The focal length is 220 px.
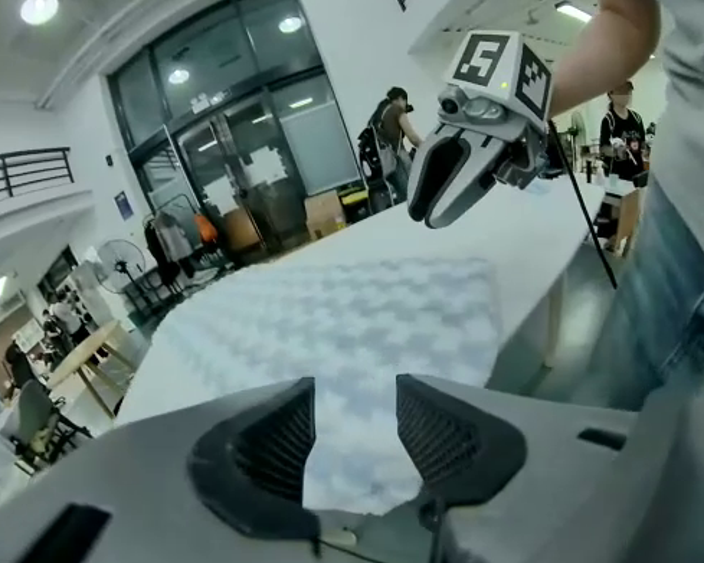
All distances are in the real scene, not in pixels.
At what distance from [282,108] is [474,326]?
3.760 meters

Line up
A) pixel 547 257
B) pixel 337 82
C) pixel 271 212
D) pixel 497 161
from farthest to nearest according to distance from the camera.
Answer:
pixel 271 212
pixel 337 82
pixel 547 257
pixel 497 161

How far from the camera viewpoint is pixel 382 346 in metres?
0.218

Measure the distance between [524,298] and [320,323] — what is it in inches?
9.76

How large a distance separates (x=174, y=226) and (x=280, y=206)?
5.699ft

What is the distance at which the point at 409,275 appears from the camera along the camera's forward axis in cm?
31.4

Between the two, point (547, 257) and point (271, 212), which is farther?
point (271, 212)

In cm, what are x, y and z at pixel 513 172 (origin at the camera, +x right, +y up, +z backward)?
(15.6, 10.4, -16.7)

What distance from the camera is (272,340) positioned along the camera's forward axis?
0.272m

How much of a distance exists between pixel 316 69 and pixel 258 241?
285.8 centimetres

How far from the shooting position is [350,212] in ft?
9.476

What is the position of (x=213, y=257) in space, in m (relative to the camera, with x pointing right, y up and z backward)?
(-2.414, 0.410, -3.408)

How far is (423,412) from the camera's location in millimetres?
83

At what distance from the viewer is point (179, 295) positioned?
327.4 cm

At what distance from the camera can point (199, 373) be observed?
0.250m

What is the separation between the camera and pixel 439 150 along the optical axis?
7.74 inches

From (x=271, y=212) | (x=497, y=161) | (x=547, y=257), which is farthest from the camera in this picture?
(x=271, y=212)

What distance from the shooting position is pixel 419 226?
19.56 inches

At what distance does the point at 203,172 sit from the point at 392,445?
4.040m

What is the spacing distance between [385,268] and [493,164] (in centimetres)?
22.1

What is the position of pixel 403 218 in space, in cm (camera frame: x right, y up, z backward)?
(15.1, 18.4, -60.5)

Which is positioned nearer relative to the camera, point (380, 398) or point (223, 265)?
point (380, 398)

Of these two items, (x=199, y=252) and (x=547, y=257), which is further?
(x=199, y=252)
